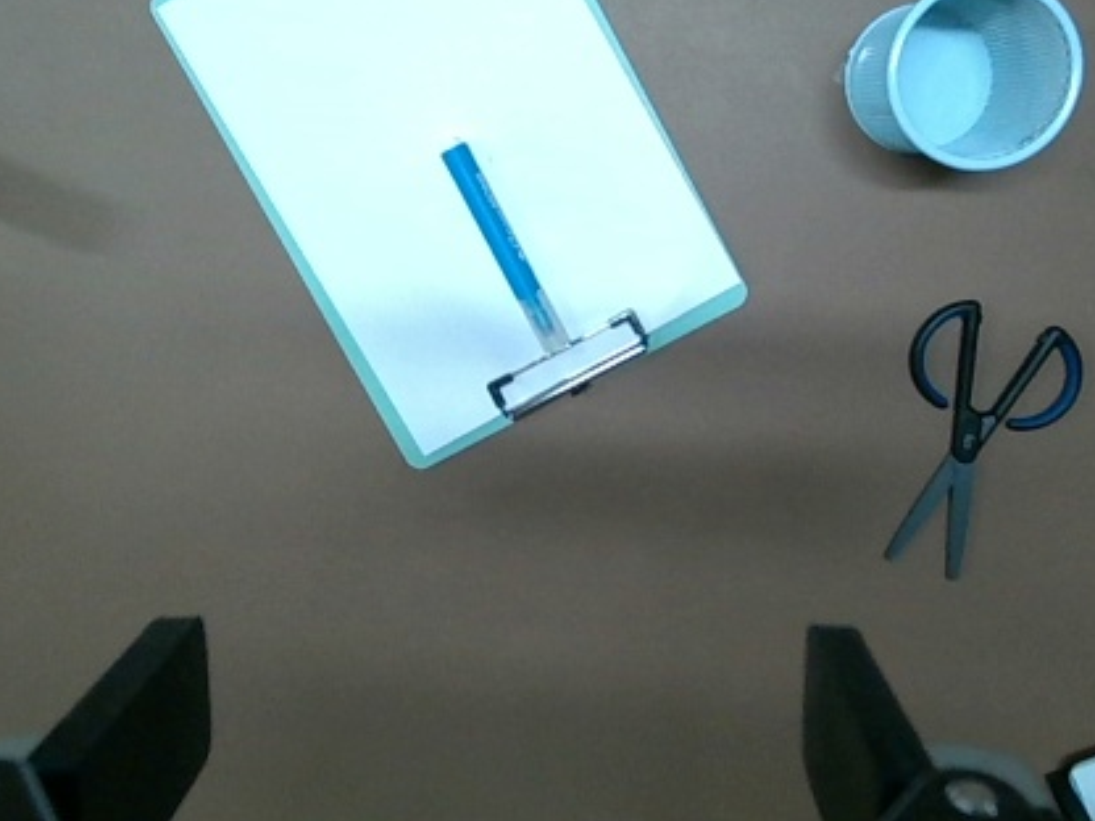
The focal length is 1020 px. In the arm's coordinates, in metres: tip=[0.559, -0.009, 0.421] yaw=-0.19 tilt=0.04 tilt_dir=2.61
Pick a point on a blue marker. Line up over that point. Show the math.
Blue marker: at (490, 222)
Where the gripper would land: (585, 310)
Gap right in the picture: about -0.052 m
Gap up in the picture: about 0.051 m
Picture right, in the arm's axes = (cos(yaw), sin(yaw)) = (cos(-0.19), sin(-0.19)) = (0.982, -0.189)
Picture up, in the arm's axes = (-sin(yaw), cos(yaw)) = (0.189, 0.982)
Move = gap right * picture right + gap up * picture up = -0.052 * (0.982, -0.189) + 0.051 * (0.189, 0.982) = (-0.041, 0.060) m
Goal = tip + move = (0.559, -0.009) + (-0.041, 0.060) = (0.518, 0.051) m
Length of the move = sqrt((-0.041)^2 + 0.060^2) = 0.073 m
Lined up before moving (within 0.02 m)? 0.073 >= 0.02, so no
